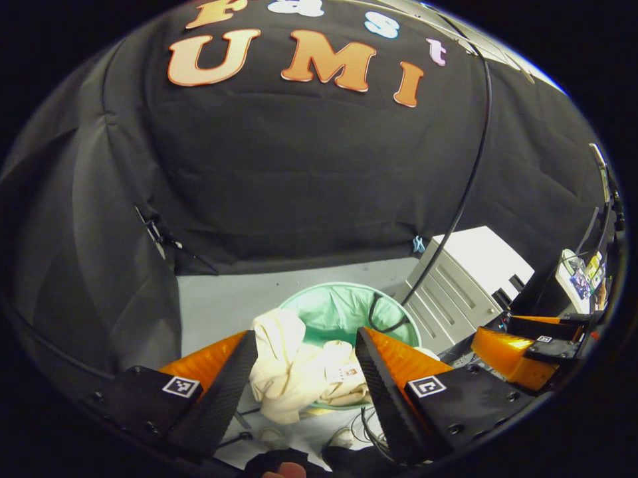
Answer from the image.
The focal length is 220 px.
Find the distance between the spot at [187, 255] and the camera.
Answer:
Close to 907 mm.
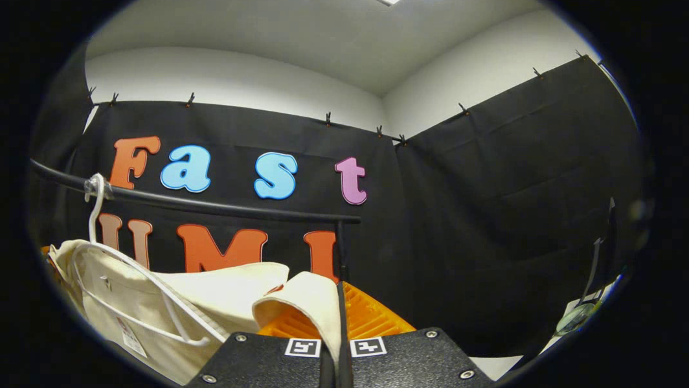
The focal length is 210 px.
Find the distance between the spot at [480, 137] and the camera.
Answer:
Close to 1000 mm.
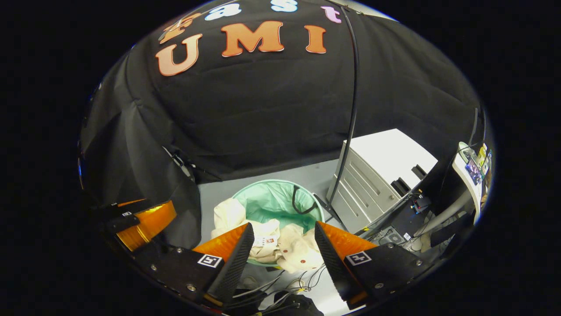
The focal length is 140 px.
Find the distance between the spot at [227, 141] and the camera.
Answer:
Close to 830 mm.
